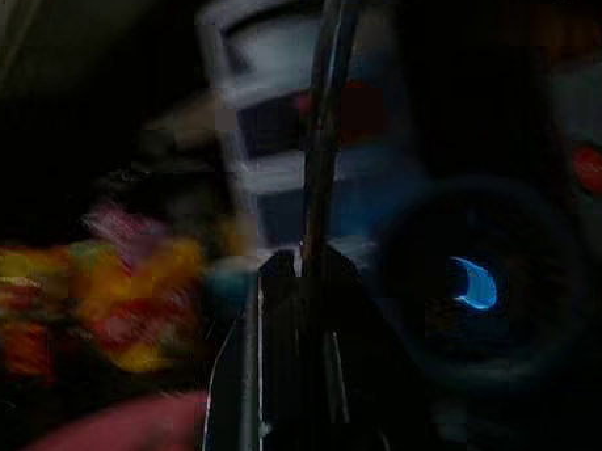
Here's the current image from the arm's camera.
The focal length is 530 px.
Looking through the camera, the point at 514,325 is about 0.320 m away.
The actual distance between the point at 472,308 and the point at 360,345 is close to 0.282 m.
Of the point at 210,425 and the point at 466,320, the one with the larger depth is the point at 466,320.
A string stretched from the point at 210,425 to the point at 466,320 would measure 0.291 m.
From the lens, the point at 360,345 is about 0.077 m away.
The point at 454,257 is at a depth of 0.346 m.
